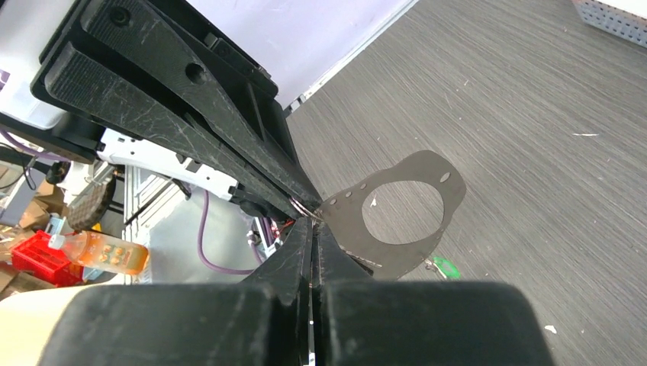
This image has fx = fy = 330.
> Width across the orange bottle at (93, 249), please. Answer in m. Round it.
0.08 m
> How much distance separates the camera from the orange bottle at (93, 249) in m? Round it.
0.74 m
